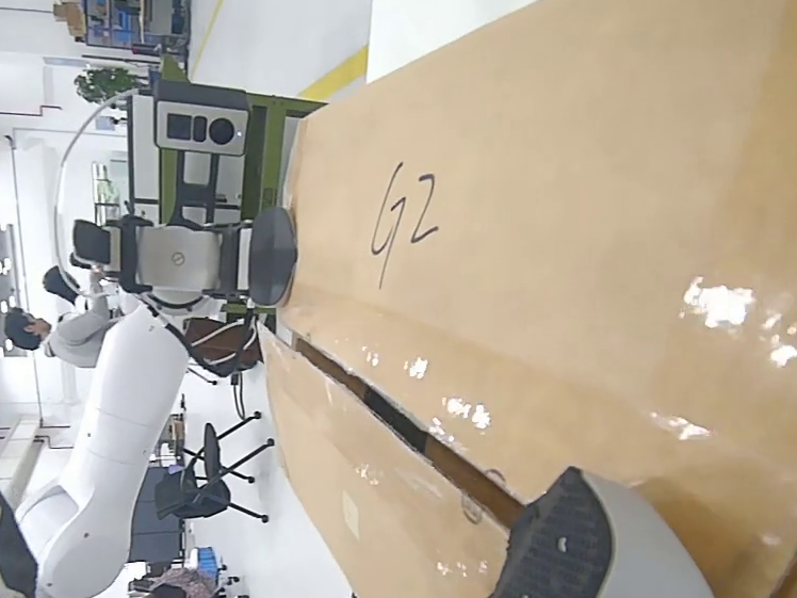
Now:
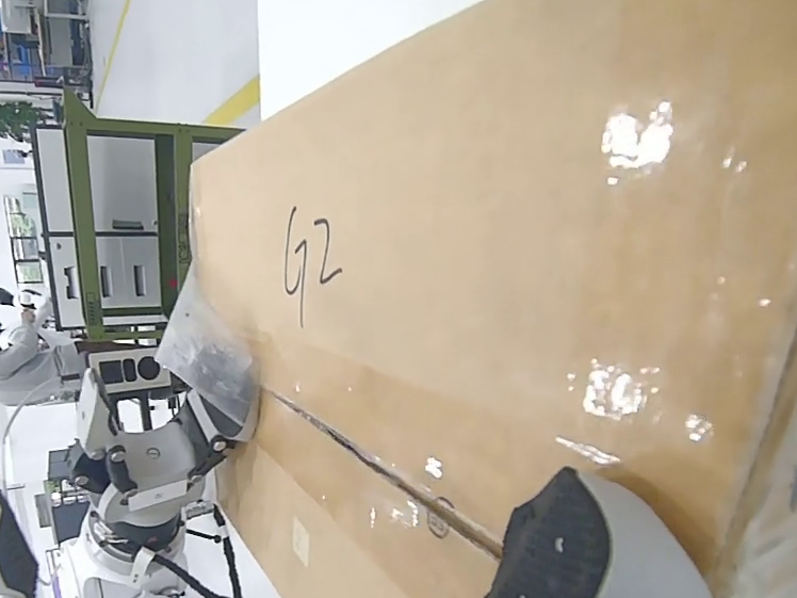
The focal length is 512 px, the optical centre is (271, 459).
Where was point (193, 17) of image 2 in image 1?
out of view
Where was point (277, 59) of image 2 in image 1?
[387, 30]
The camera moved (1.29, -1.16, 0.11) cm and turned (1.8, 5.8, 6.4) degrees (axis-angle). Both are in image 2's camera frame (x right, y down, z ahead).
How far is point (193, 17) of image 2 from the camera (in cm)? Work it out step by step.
In image 1: out of view, so can't triangulate
Estimated depth ≈ 239.1 cm
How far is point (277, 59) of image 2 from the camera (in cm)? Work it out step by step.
In image 1: (387, 30)
Lens distortion: too large to triangulate
Estimated depth ≈ 51.6 cm
